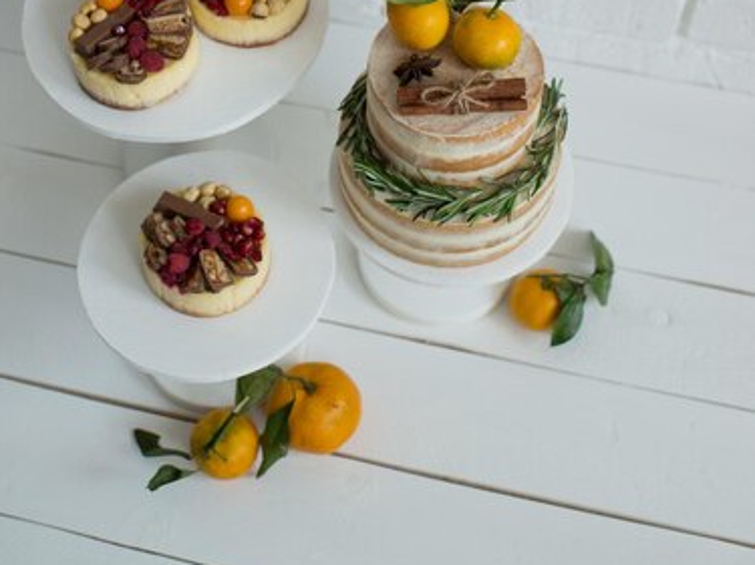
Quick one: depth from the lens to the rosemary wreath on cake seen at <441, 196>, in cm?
148.8 cm
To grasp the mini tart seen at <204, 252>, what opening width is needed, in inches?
3.8 in
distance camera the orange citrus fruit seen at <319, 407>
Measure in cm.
154.1 cm
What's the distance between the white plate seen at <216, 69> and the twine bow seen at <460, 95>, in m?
0.203 m
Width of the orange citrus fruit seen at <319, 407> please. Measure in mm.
68 mm
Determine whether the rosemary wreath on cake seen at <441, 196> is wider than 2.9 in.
yep
